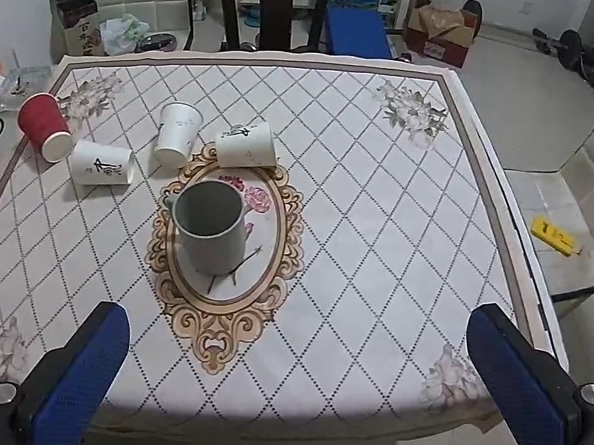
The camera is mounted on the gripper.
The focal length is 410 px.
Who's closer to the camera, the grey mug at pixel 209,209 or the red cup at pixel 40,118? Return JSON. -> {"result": "grey mug"}
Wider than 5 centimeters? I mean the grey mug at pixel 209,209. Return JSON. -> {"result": true}
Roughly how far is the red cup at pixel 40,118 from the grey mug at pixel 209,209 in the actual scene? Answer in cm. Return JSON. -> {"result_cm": 37.0}
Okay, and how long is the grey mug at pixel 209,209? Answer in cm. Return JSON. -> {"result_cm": 11.9}
